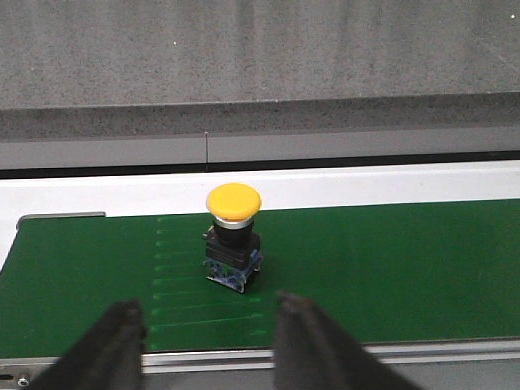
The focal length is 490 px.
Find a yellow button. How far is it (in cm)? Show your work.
Position in the image: (233, 202)
Opposite edges: (207, 202), (260, 202)
Size in pixels = 260 - 207 = 53 px
True size ~ 3.6 cm
Distance = focal length * true size / size in pixels = 490 * 3.6 / 53 = 33.3 cm
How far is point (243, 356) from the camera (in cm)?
33.1
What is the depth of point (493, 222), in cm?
42.0
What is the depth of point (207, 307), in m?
0.360
